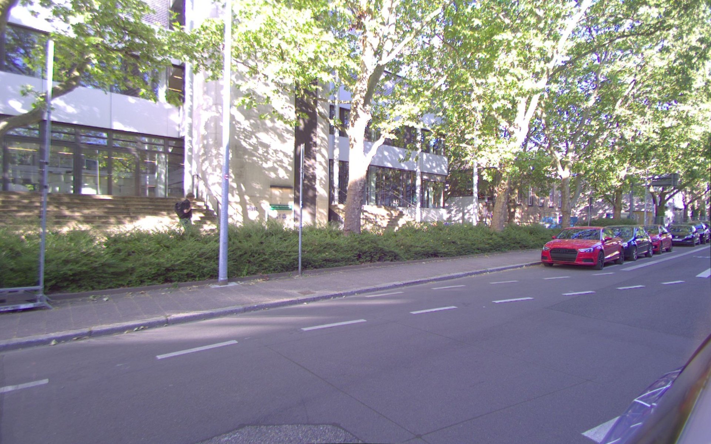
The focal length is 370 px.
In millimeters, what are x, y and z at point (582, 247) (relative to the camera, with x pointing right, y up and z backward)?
(7542, -930, -11959)

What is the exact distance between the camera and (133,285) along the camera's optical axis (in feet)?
23.3

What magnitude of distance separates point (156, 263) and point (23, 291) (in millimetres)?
2100

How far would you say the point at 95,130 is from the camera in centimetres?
2097

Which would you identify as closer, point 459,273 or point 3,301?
point 3,301

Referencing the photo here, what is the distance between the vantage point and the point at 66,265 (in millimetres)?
6526

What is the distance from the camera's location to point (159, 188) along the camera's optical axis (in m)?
19.9

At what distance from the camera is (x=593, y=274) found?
10594 mm

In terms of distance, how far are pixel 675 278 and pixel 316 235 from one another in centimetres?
973

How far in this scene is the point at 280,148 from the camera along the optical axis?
59.1ft

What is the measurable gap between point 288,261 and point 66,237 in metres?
4.63

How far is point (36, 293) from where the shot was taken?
6.08 meters

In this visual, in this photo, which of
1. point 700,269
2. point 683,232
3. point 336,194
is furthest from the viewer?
point 683,232

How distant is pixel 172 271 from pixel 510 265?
1037 centimetres

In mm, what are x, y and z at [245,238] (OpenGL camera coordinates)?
(-2892, -533, -10081)

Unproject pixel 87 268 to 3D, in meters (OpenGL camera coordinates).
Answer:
(-4.79, -0.89, -6.69)

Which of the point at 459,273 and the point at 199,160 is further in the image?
the point at 199,160

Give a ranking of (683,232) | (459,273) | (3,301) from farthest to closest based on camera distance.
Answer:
(683,232) → (459,273) → (3,301)

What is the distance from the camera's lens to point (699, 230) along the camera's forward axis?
82.2ft

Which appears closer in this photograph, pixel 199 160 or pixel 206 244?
pixel 206 244

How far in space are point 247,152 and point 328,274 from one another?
31.8 ft

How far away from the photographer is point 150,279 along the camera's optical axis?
7380mm

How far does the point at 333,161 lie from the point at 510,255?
36.0ft
